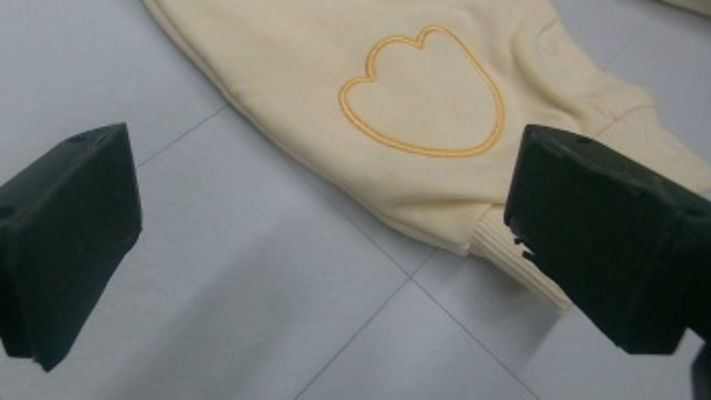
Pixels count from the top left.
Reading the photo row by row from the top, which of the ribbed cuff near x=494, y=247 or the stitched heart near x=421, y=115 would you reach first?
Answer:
The stitched heart
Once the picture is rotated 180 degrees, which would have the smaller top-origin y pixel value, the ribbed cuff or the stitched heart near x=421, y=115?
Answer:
The ribbed cuff
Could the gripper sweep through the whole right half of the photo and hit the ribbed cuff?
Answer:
Yes
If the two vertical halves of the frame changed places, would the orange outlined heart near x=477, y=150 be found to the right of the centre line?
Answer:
No
